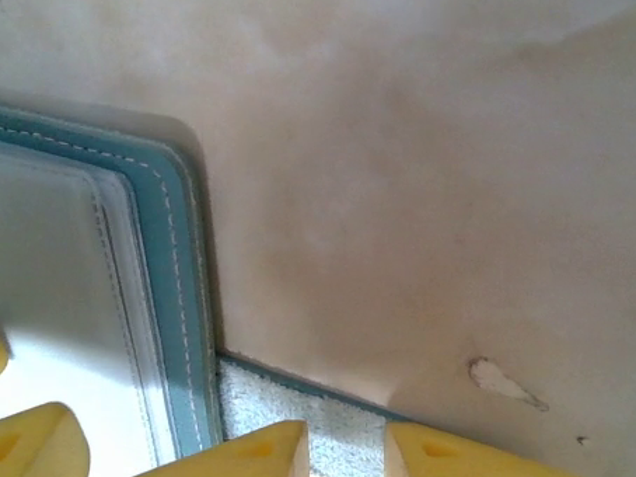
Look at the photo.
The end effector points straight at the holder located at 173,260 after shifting 1.1 in left and 1.2 in up.
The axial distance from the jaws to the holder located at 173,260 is 0.3 in.
